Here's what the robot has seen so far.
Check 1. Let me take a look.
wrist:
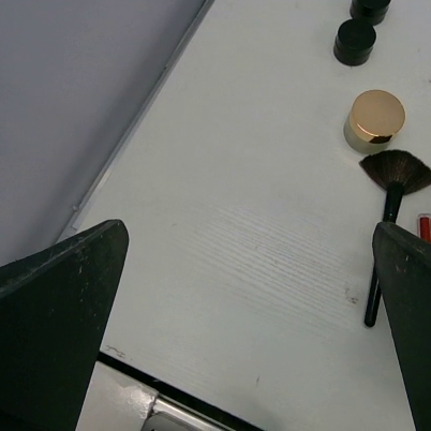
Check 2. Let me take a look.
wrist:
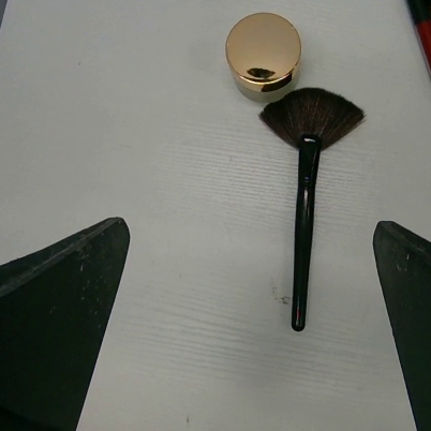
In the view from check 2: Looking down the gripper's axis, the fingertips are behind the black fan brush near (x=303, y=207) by 4.2 inches.
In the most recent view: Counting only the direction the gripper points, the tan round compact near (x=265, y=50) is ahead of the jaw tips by 7.1 inches.
